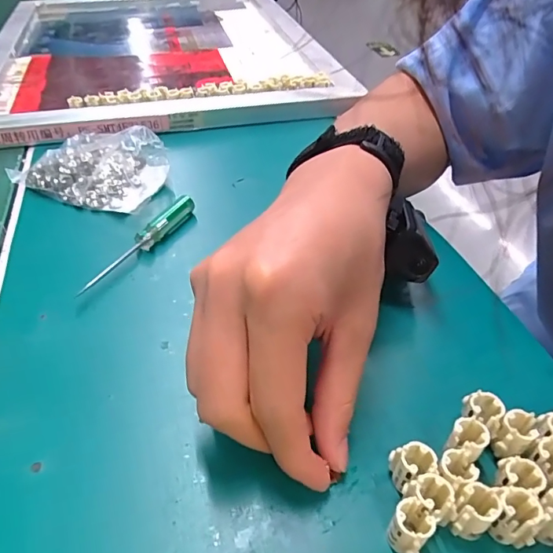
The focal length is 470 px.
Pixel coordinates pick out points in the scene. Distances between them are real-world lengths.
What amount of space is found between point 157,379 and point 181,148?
282 millimetres

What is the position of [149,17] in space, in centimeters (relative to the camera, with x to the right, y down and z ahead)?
(-20.8, -42.1, 75.3)

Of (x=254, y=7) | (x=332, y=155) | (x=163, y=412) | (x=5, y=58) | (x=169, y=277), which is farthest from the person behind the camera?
(x=254, y=7)

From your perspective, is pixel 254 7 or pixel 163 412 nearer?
pixel 163 412

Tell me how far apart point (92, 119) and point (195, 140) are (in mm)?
98

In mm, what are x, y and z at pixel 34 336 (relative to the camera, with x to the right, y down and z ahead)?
(-142, 35, 263)

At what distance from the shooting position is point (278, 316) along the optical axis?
6.69 inches

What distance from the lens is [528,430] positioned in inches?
8.28

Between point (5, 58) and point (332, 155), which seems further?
point (5, 58)

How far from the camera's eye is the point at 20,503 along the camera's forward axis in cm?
19.2

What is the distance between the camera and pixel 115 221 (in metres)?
0.348

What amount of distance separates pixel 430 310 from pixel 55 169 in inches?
11.88

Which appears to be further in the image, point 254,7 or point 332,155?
point 254,7

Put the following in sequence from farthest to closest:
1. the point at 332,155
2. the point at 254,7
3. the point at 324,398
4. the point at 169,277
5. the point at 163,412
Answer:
the point at 254,7, the point at 169,277, the point at 332,155, the point at 163,412, the point at 324,398

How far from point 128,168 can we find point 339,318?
266 mm

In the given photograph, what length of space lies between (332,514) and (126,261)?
19.7 cm

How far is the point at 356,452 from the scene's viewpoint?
0.219 metres

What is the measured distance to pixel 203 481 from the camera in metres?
0.204

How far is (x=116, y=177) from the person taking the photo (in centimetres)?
37.7

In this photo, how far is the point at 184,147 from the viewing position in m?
0.458

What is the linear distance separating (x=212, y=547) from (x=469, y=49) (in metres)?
0.329

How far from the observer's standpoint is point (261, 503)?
199 mm

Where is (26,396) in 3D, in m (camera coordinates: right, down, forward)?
(-0.129, 0.062, 0.231)
